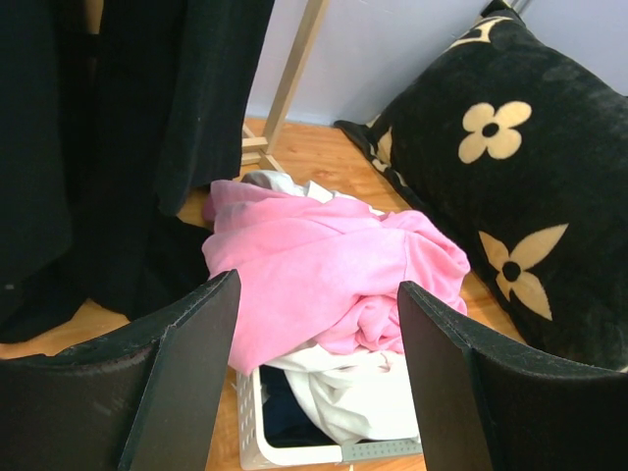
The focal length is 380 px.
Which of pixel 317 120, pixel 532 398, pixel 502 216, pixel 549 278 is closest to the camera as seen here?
pixel 532 398

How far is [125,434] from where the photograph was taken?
66mm

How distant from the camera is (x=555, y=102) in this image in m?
0.557

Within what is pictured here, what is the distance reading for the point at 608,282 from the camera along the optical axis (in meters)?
0.479

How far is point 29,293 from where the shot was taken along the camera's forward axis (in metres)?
0.327

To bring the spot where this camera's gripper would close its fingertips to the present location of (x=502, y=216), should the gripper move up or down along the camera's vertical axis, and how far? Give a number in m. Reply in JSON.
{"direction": "up", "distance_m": 0.053}

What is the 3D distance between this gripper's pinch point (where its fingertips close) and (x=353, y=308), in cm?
14.9

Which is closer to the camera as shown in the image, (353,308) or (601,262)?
(353,308)

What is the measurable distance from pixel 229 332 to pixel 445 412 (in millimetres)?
76

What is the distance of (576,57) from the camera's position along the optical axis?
0.725 meters

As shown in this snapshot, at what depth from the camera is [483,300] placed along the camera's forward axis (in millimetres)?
629

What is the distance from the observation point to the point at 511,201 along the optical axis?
0.561m

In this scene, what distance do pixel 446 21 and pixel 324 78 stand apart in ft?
0.917

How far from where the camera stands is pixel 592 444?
1.88 inches

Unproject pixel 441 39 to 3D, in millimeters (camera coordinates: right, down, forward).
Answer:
(257, -422, 805)

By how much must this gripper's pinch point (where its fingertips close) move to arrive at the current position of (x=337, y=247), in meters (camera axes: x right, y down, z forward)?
(0.014, -0.012, 0.141)

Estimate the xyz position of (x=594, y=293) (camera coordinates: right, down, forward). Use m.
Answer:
(0.355, 0.071, 0.490)

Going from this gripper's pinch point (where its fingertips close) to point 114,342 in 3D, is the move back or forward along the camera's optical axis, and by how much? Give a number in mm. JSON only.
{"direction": "back", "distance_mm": 70}

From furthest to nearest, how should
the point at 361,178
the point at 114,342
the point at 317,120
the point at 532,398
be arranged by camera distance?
the point at 317,120 > the point at 361,178 > the point at 114,342 > the point at 532,398

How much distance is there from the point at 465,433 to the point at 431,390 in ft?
0.081

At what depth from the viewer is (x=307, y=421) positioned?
0.335 metres

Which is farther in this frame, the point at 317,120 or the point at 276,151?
the point at 317,120

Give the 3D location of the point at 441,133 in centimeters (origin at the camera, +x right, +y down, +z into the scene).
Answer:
(20.4, -17.7, 64.4)

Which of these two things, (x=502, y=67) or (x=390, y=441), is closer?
(x=390, y=441)

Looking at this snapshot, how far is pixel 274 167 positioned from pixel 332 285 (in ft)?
1.184

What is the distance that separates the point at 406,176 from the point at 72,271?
1.889ft

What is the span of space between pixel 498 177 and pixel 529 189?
48 mm
